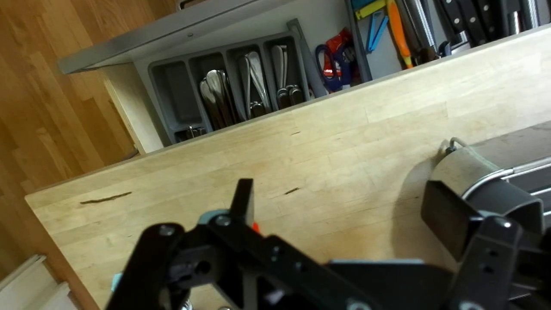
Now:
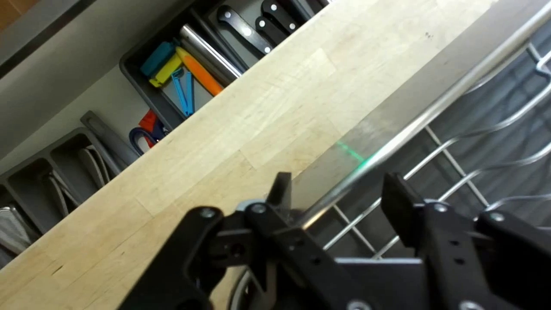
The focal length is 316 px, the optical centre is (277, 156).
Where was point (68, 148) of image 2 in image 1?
[272, 42]
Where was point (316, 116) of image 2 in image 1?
[507, 99]
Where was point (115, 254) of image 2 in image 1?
[333, 137]
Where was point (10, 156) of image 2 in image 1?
[222, 31]
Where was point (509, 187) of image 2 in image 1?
out of view
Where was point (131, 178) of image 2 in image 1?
[368, 93]
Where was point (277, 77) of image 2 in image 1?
[498, 62]
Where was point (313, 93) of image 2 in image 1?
[515, 82]
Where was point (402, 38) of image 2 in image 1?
out of view
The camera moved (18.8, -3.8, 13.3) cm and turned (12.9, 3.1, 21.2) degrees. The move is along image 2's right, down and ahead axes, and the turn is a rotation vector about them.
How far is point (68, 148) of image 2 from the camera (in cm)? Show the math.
Match in image 1: (272, 42)
Lens distortion: small
Without the rotation = (272, 42) rotated by (-12.9, -3.1, -21.2) degrees = (229, 128)
Shift in x = 229 - 68 = 161 px
Pixels from centre = 229 - 277 = -48 px
Depth = (focal length * move right - pixels from centre * move ahead) / shift = (316 * 18.8 - (-48) * 13.3) / 161 = (5940.8 - (-638.4)) / 161 = 6579.2 / 161 = 40.9 cm
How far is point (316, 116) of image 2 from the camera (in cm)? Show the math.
Match in image 1: (507, 99)
Lens distortion: small
Without the rotation = (507, 99) rotated by (-12.9, -3.1, -21.2) degrees = (453, 100)
Shift in x = 453 - 316 = 137 px
Pixels from centre = 453 - 277 = 176 px
Depth = (focal length * move right - pixels from centre * move ahead) / shift = (316 * 18.8 - 176 * 13.3) / 137 = (5940.8 - 2340.8) / 137 = 3600 / 137 = 26.3 cm
